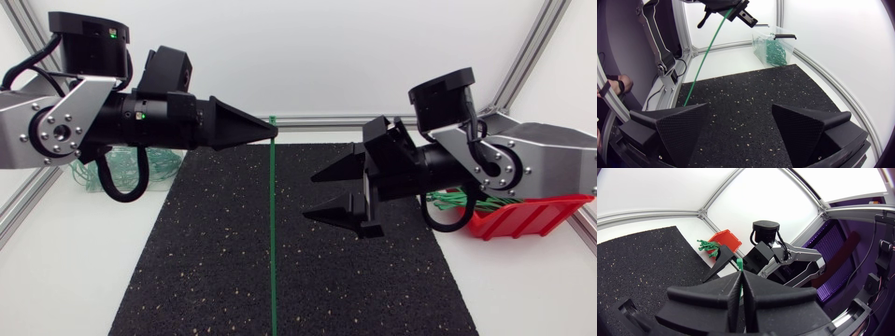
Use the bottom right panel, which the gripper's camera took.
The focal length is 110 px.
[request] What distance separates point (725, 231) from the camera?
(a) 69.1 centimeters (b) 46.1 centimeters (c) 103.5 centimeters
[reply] a
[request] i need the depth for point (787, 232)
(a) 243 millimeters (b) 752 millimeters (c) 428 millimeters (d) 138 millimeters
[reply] b
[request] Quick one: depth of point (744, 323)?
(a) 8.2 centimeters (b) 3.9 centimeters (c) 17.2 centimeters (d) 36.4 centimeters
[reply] d
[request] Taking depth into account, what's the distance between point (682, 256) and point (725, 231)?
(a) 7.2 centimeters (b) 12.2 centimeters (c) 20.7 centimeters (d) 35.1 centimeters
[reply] d
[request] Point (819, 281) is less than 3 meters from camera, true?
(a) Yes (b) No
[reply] a
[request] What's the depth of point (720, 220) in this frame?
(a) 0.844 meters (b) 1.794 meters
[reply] a
